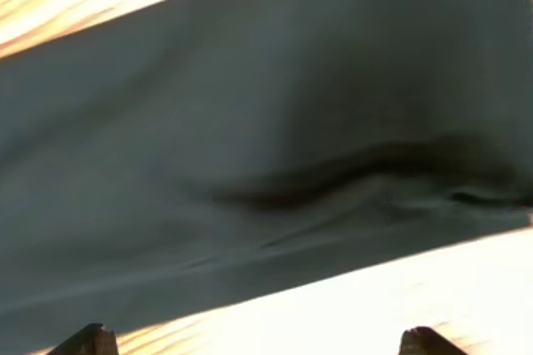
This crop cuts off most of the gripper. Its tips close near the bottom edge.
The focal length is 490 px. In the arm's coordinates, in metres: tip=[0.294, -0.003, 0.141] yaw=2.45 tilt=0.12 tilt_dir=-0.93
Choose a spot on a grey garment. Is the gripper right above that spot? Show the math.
Grey garment: pixel (279, 134)
Where the gripper would land: (295, 124)
Offset right in the image ≈ -0.007 m
Offset up in the image ≈ -0.006 m
Image right, in the arm's axes = (cos(yaw), sin(yaw)) = (cos(2.45), sin(2.45)) = (-0.770, 0.638)
Image up, in the arm's axes = (-sin(yaw), cos(yaw)) = (-0.638, -0.770)
Move = offset right × image right + offset up × image up = -0.007 × (-0.770, 0.638) + (-0.006) × (-0.638, -0.770) = (0.009, 0.000) m
Goal = tip + move = (0.294, -0.003) + (0.009, 0.000) = (0.303, -0.003) m
Distance to move = √(0.009² + 0.000²) = 0.009 m
Lined up (within 0.02 m)? 0.009 < 0.02, so yes
